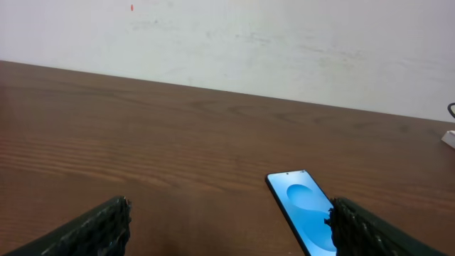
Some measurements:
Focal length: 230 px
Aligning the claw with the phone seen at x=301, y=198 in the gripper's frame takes 0.100 m to the right and 0.156 m down.
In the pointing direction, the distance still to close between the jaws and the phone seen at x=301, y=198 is 0.175 m.
